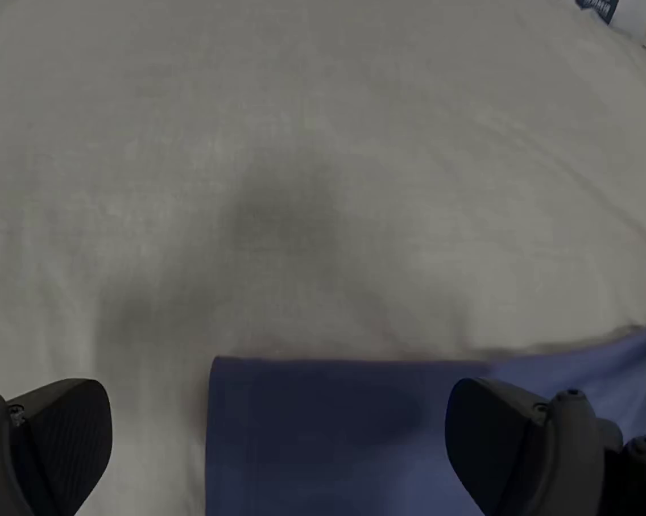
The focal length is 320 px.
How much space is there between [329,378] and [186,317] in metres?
0.053

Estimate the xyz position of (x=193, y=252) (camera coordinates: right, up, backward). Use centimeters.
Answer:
(-4.8, 0.2, -11.3)

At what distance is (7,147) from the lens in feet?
0.380

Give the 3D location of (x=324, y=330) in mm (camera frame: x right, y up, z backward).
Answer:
(1, -25, -111)

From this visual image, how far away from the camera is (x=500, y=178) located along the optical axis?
0.480 ft

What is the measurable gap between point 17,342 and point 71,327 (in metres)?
0.030

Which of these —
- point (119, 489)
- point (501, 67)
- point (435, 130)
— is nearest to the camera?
point (119, 489)

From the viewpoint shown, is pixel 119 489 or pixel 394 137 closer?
pixel 119 489

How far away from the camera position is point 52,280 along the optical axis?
0.099 m

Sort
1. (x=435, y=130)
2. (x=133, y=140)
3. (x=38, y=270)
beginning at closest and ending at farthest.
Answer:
(x=38, y=270) < (x=133, y=140) < (x=435, y=130)

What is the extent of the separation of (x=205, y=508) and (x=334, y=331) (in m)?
0.078

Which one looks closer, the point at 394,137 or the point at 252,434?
the point at 252,434

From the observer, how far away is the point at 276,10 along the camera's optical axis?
0.589 feet

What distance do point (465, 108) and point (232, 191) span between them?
0.138m

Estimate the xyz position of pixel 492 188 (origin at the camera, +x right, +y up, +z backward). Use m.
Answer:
(0.083, 0.032, -0.143)

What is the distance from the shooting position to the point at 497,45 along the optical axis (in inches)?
8.00

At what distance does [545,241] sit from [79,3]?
41.3 centimetres

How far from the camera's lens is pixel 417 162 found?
0.463 feet

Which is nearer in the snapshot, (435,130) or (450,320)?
(450,320)

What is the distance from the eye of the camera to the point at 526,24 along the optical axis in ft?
0.792

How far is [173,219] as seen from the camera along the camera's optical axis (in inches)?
4.58

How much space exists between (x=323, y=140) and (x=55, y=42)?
237 mm

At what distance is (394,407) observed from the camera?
0.340 ft
